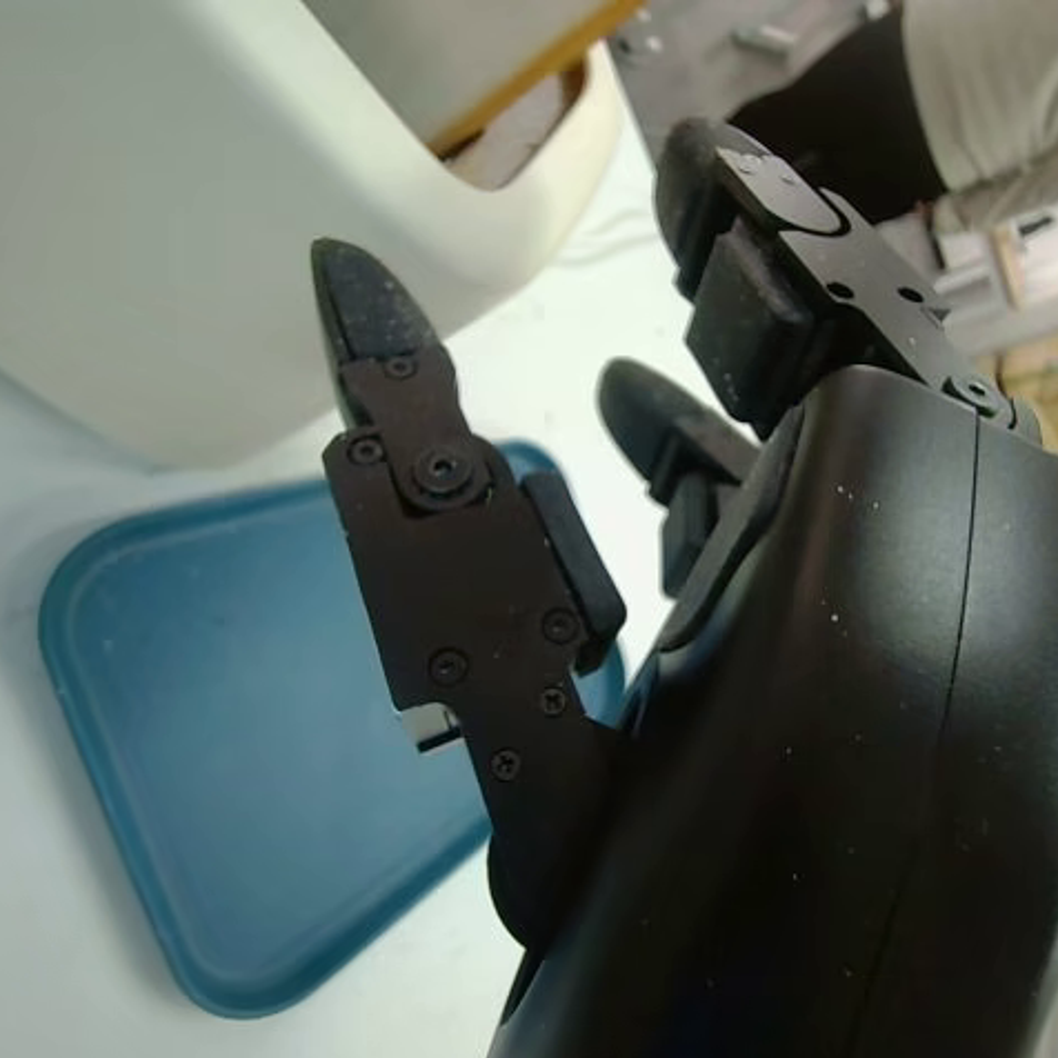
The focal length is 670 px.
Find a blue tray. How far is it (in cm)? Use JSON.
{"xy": [283, 821], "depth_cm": 21.1}
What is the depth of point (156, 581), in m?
0.20
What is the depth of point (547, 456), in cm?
34.2
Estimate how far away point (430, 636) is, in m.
0.07
